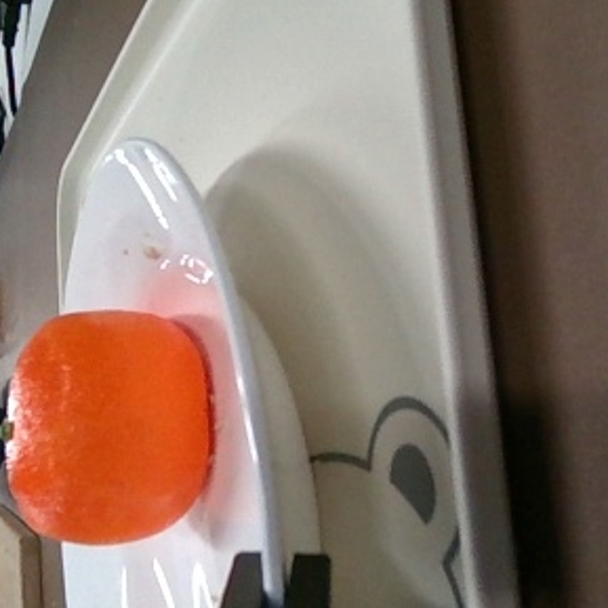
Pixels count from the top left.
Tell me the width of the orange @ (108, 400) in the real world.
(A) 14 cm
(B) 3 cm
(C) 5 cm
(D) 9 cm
C

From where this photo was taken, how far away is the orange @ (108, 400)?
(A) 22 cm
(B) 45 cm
A

